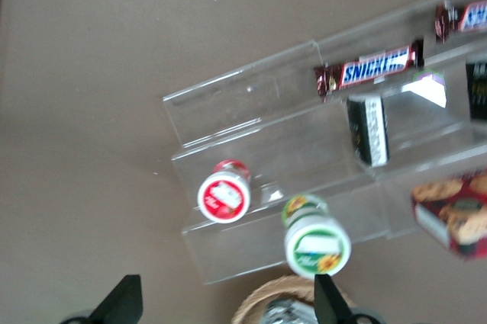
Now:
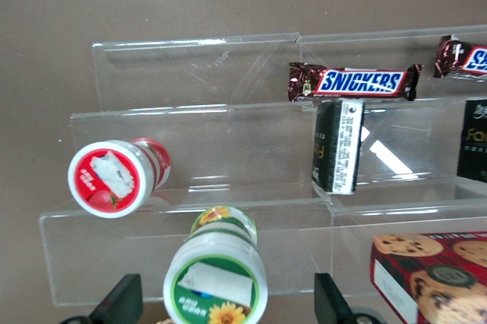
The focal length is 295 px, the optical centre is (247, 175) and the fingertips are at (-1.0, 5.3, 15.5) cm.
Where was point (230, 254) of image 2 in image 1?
[320, 228]
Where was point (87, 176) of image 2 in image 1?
[210, 200]
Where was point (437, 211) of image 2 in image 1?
[455, 160]
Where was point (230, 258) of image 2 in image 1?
[321, 230]
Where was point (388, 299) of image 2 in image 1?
[428, 231]
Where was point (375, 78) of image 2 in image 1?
[386, 60]
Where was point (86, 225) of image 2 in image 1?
[214, 230]
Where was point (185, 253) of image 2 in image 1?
[294, 234]
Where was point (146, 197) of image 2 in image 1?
[249, 203]
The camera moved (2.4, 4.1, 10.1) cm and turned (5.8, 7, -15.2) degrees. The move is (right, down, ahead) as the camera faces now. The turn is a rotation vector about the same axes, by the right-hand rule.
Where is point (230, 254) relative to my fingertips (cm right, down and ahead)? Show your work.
In image 1: (320, 228)
Lens distortion: small
With the camera's turn undone = (320, 228) rotated by (-5.8, -7, 15.2) degrees = (264, 271)
Disparity in x = 264 - 230 = 34 px
Pixels from centre = 264 - 247 = 17 px
Depth = (focal length * move right - pixels from centre * move ahead) / disparity = (295 * 2.4 - 17 * 10.1) / 34 = (708 - 171.7) / 34 = 536.3 / 34 = 15.8 cm
Right of the camera = (x - centre x) * depth / focal length = (230 - 247) * 15.8 / 295 = -0.9 cm
Down from the camera = (y - centre y) * depth / focal length = (254 - 175) * 15.8 / 295 = 4.2 cm
From the fingertips = (right, down, depth) - fingertips = (-0.9, 4.2, 15.8) - (-1.0, 5.3, 15.5) = (0.1, -1.1, 0.3) cm
Between the fingers? maybe
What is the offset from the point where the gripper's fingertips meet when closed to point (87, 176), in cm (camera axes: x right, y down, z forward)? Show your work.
In image 1: (210, 200)
Lens distortion: small
With the camera's turn undone = (210, 200) rotated by (-5.8, -7, 15.2) degrees = (163, 215)
Disparity in x = 163 - 87 = 76 px
Pixels from centre = 163 - 247 = -84 px
Depth = (focal length * move right - pixels from centre * move ahead) / disparity = (295 * 2.4 - (-84) * 10.1) / 76 = (708 - (-848.4)) / 76 = 1556.4 / 76 = 20.5 cm
Right of the camera = (x - centre x) * depth / focal length = (87 - 247) * 20.5 / 295 = -11.1 cm
Down from the camera = (y - centre y) * depth / focal length = (176 - 175) * 20.5 / 295 = 0.1 cm
From the fingertips = (right, down, depth) - fingertips = (-11.1, 0.1, 20.5) - (-1.0, 5.3, 15.5) = (-10.1, -5.2, 5.0) cm
Between the fingers? no
